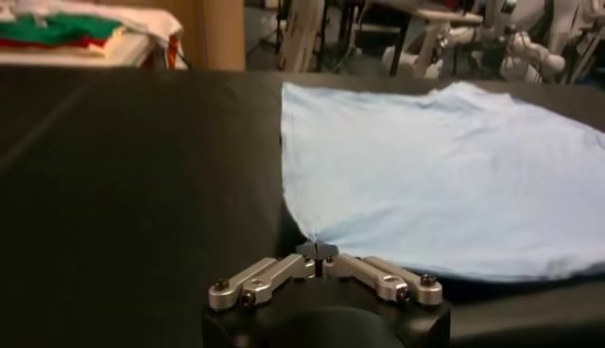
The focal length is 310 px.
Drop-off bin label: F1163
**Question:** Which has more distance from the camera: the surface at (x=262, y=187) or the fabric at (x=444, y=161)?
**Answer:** fabric at (x=444, y=161)

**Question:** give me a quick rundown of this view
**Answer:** A two-fingered gripper is at a corner of a light blue cloth spread on a black surface. Behind it there's a pile of colored cloth on the left and some white robotic equipment on the right.

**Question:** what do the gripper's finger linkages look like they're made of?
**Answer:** They look like metal, with a silvery finish.

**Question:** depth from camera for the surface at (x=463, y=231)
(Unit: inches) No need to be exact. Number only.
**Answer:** 13

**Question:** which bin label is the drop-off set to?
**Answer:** The drop-off is set to bin F1163.

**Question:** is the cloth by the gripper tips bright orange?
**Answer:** No, it's light blue.

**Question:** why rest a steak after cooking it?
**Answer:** Resting lets the juices settle so less runs out when you cut it.

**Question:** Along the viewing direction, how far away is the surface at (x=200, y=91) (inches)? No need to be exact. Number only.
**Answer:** 22

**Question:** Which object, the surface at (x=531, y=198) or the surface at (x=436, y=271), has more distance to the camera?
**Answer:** surface at (x=531, y=198)

